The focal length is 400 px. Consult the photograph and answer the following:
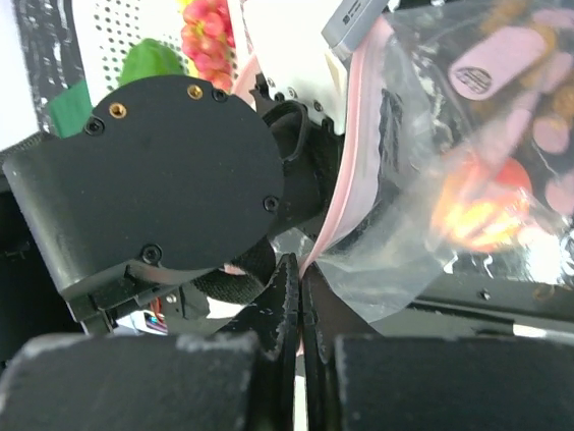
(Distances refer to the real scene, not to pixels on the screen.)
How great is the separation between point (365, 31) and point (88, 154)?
118 mm

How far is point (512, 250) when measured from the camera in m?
0.338

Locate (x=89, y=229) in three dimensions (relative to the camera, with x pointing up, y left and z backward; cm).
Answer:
(-0.4, 5.2, -10.6)

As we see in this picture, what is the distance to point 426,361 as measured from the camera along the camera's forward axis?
3.2cm

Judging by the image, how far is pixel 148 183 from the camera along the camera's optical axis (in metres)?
0.115

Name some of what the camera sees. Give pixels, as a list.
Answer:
- pink zip strip (350, 160)

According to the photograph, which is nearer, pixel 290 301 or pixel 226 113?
pixel 290 301

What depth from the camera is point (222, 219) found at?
0.397 ft

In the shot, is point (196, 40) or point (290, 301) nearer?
point (290, 301)

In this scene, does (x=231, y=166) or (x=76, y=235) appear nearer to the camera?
(x=76, y=235)

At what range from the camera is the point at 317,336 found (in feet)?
0.258

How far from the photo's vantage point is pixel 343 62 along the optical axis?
162 mm

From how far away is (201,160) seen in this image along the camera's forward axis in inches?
4.80

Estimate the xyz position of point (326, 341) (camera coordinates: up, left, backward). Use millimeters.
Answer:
(-24, -7, -75)

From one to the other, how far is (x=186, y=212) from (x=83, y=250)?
28 mm

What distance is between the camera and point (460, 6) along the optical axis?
0.319 meters

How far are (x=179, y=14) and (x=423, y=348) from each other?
0.543 metres

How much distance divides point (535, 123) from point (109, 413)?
34.5 centimetres
